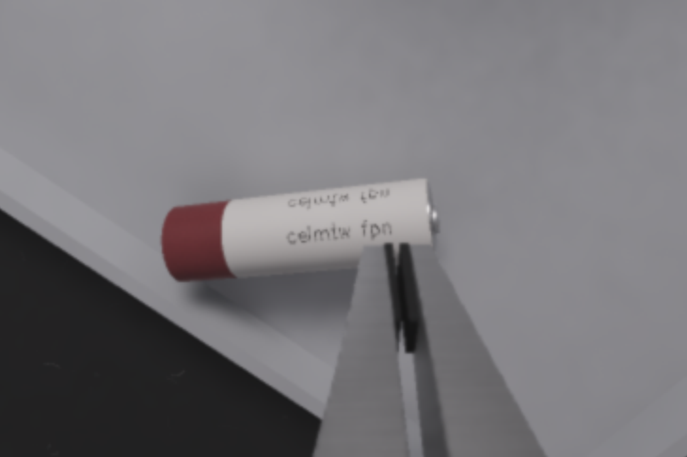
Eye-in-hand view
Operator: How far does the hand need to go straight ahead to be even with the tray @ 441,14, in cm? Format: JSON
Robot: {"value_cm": 6}
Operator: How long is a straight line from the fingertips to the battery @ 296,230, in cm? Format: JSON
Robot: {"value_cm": 5}
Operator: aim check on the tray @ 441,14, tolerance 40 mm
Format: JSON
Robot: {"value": true}
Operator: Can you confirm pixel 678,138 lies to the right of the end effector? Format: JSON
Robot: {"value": true}
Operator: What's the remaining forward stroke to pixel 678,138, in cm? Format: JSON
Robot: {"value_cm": 4}
